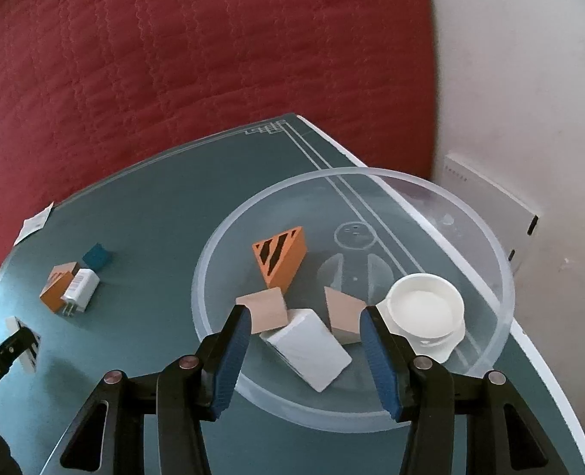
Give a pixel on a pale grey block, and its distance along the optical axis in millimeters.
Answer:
(312, 348), 135 millimeters

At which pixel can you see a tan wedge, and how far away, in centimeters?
(266, 307), 15.3 centimeters

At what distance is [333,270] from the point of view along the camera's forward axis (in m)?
0.200

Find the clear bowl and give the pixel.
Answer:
[492, 252]

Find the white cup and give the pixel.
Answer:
(426, 307)

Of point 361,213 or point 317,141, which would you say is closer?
point 361,213

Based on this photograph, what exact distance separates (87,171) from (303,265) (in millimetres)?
613

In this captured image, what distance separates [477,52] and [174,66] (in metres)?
0.765

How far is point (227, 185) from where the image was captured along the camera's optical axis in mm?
335

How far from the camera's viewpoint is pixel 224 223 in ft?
0.706

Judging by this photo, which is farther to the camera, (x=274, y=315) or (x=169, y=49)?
(x=169, y=49)

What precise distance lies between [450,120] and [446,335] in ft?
2.687

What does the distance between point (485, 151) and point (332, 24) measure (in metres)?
0.546

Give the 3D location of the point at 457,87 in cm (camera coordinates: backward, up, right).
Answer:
(-58.6, 45.4, 48.9)

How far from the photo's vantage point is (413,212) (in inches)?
9.07

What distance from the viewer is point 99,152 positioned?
48.4 centimetres

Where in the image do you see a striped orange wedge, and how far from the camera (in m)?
(279, 258), 0.179 m

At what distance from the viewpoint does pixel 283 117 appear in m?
0.525

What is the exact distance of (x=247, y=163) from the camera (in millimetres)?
376

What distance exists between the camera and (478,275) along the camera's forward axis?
163 millimetres

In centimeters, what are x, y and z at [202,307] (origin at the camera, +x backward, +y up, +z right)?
(-15.4, -4.4, -5.6)
